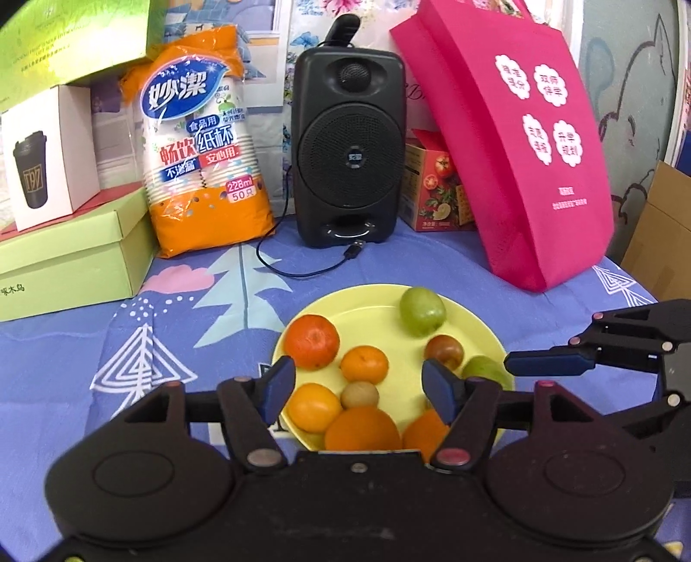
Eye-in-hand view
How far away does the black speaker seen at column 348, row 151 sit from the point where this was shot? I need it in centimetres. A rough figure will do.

31 cm

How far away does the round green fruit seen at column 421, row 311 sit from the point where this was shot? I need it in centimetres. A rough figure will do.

26 cm

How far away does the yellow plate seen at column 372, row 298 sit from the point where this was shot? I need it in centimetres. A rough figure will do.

29 cm

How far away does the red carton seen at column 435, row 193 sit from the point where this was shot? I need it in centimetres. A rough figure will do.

39 cm

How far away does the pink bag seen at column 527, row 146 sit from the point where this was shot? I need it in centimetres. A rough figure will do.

32 cm

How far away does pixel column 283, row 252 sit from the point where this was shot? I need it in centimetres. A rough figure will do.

36 cm

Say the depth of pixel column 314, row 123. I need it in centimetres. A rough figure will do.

29 cm

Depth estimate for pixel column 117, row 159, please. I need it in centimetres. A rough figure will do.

31 cm

